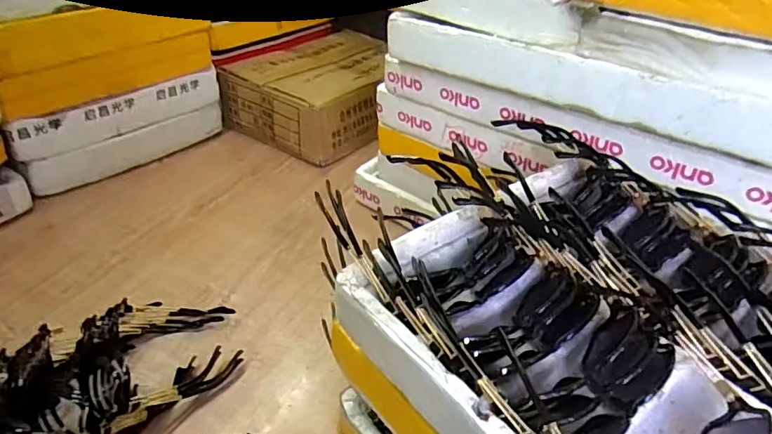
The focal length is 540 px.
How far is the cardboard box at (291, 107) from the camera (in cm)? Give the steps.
Edges: (217, 77), (383, 77)
Real size ~ 36.0 cm
Apparent size = 383 - 217 = 166 px
Depth = focal length * real size / apparent size = 540 * 36.0 / 166 = 117.1 cm
